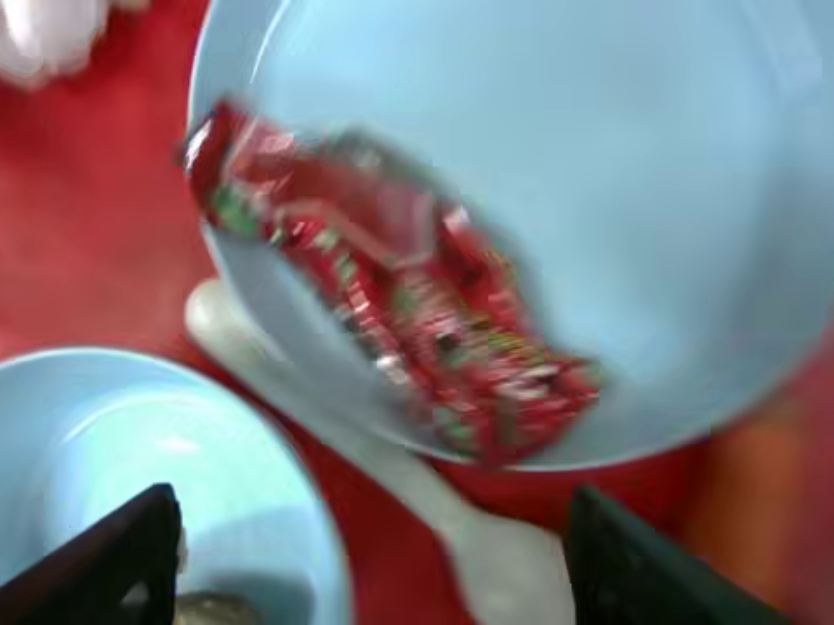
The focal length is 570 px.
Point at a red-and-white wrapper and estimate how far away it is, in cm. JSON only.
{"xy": [395, 287], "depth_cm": 16.5}
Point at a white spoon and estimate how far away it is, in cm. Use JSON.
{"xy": [464, 523], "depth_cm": 18.0}
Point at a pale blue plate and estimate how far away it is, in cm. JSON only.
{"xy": [638, 158], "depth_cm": 18.0}
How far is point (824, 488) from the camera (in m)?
0.176
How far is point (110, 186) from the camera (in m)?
0.188
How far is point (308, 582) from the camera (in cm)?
17.3
